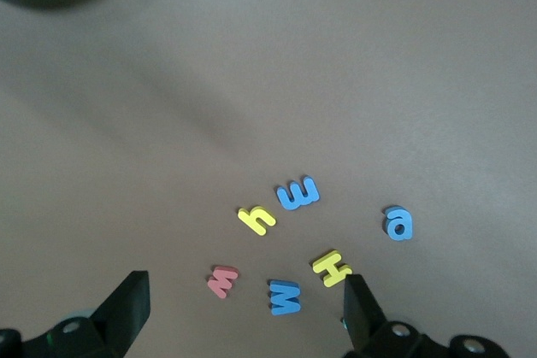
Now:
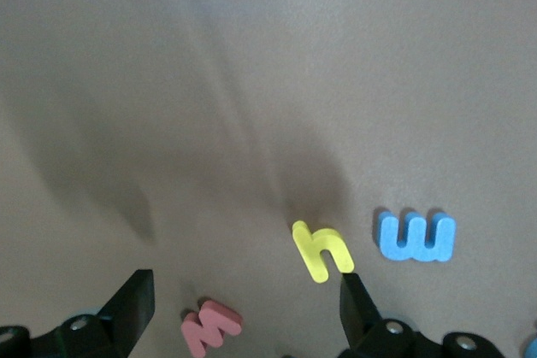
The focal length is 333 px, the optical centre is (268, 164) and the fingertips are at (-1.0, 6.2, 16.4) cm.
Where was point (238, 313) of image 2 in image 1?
[234, 267]
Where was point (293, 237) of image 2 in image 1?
[239, 217]
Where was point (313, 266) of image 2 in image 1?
[254, 227]
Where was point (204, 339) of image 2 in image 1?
[222, 286]
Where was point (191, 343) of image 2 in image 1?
[216, 290]
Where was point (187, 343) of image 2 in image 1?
[214, 291]
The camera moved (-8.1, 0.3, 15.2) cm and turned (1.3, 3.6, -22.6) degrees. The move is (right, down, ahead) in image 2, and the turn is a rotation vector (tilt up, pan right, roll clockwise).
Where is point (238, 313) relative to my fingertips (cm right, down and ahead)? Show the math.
Same point in image 1: (234, 267)
Lens distortion: small
Without the rotation = (234, 267) rotated by (-1.3, -3.6, 22.6) degrees = (174, 251)
Shift in x = 174 − 238 = -64 px
Pixels from centre = 174 − 268 = -94 px
Depth = (focal length × move right − pixels from centre × move ahead) ÷ shift = (333 × (-8.1) − (-94) × 15.2) ÷ (-64) = (-2697.3 − (-1428.8)) ÷ (-64) = -1268.5 ÷ (-64) = 19.8 cm
Right of the camera = (x − centre x) × depth ÷ focal length = (238 − 268) × 19.8 ÷ 333 = -1.8 cm
Down from the camera = (y − centre y) × depth ÷ focal length = (313 − 164) × 19.8 ÷ 333 = 8.9 cm
From the fingertips = (right, down, depth) − fingertips = (-1.8, 8.9, 19.8) − (-1.0, 6.2, 16.4) = (-0.8, 2.7, 3.4) cm
If I closed now, would that point be between the fingertips? no
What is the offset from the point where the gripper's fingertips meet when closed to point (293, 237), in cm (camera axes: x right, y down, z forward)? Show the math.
Same point in image 1: (239, 217)
Lens distortion: small
Without the rotation = (239, 217) rotated by (-1.3, -3.6, 22.6) degrees = (198, 206)
Shift in x = 198 − 293 = -95 px
Pixels from centre = 198 − 268 = -70 px
Depth = (focal length × move right − pixels from centre × move ahead) ÷ shift = (333 × (-8.1) − (-70) × 15.2) ÷ (-95) = (-2697.3 − (-1064)) ÷ (-95) = -1633.3 ÷ (-95) = 17.2 cm
Right of the camera = (x − centre x) × depth ÷ focal length = (293 − 268) × 17.2 ÷ 333 = 1.3 cm
Down from the camera = (y − centre y) × depth ÷ focal length = (237 − 164) × 17.2 ÷ 333 = 3.8 cm
From the fingertips = (right, down, depth) − fingertips = (1.3, 3.8, 17.2) − (-1.0, 6.2, 16.4) = (2.3, -2.4, 0.8) cm
If I closed now, would that point be between the fingertips? no
